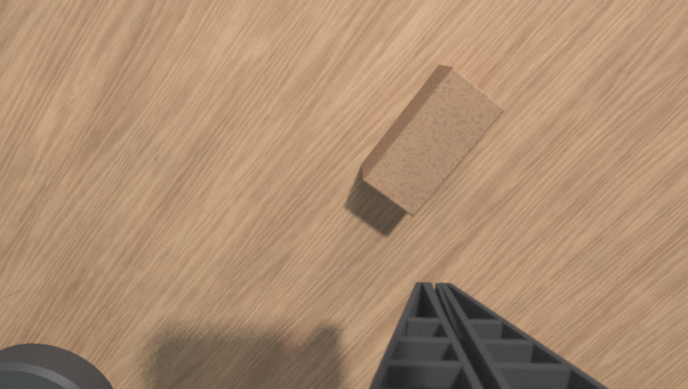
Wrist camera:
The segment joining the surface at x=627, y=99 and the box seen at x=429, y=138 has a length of 0.106 metres.
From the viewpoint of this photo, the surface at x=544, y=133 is 0.221 metres away.
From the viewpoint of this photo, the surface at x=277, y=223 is 0.238 metres away.
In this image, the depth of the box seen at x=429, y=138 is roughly 0.189 metres.
